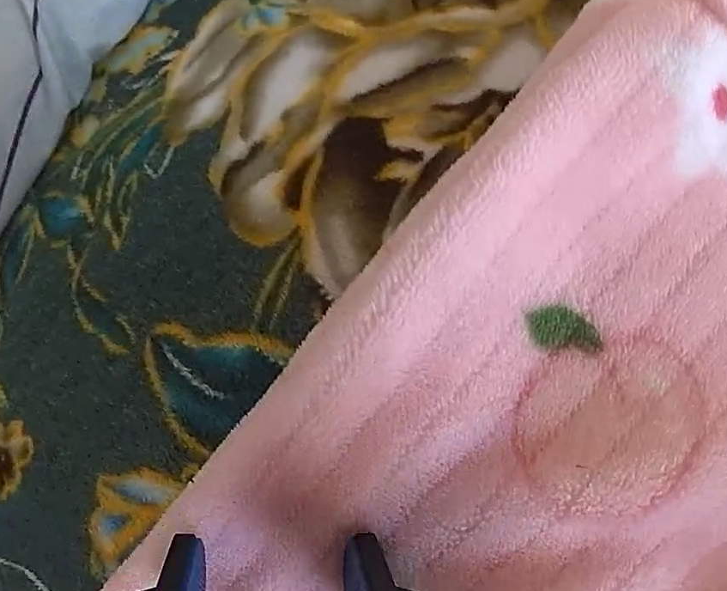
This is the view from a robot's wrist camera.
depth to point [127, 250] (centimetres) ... 16.7
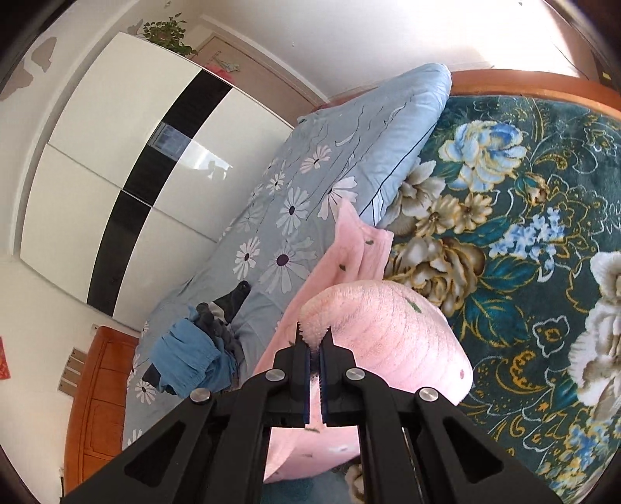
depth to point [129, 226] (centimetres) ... 139.5
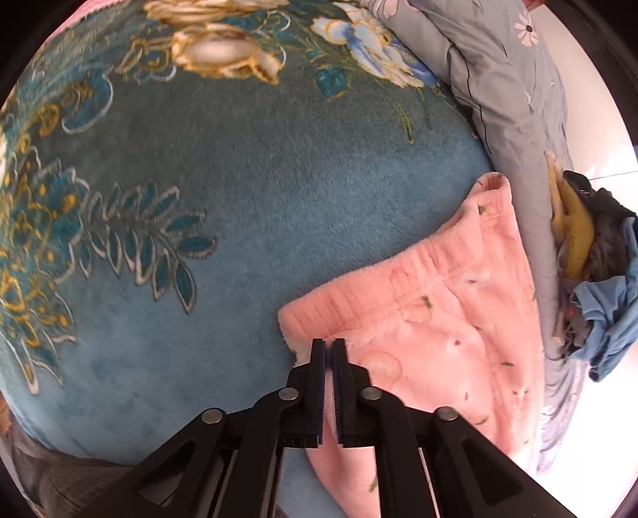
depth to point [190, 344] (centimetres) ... 12.7
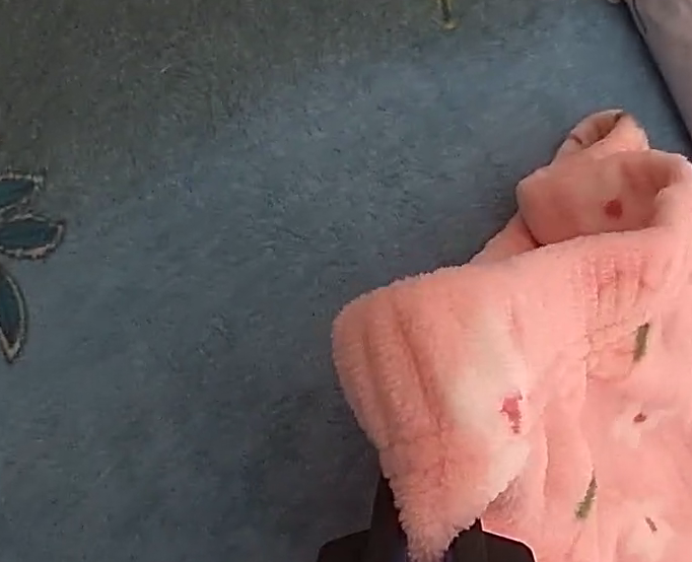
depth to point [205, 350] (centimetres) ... 20.5
